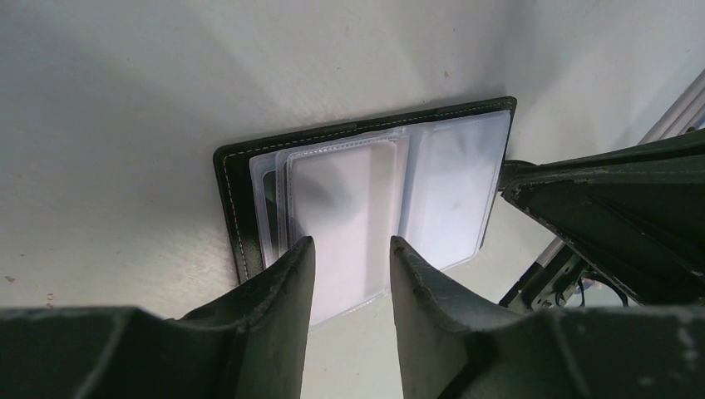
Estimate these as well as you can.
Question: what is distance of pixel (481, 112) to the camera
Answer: 17.9 centimetres

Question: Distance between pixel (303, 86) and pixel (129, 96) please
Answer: 5.5 centimetres

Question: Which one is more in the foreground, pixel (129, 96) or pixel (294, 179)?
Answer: pixel (129, 96)

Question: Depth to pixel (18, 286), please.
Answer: 11.1 centimetres

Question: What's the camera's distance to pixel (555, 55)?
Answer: 19.8 centimetres

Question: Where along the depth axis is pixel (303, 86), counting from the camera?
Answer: 13.0 centimetres

